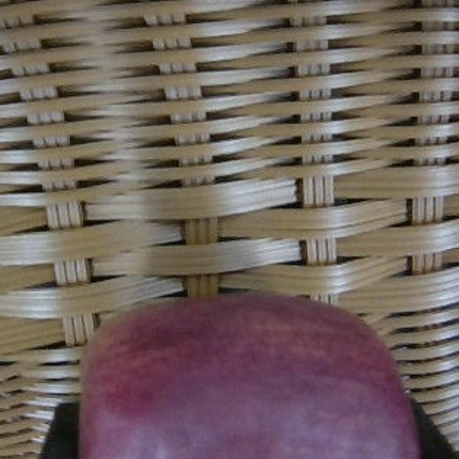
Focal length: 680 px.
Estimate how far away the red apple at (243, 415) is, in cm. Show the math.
Real span ≈ 6.4 cm
Opposite edges: (82, 415), (411, 415)
Span in the image = 411 − 82 = 329 px
Depth = focal length × real span ÷ span in the image = 680 × 6.4 ÷ 329 = 13.2 cm
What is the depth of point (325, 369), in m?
0.130
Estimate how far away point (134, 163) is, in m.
0.163
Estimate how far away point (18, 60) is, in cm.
15.1
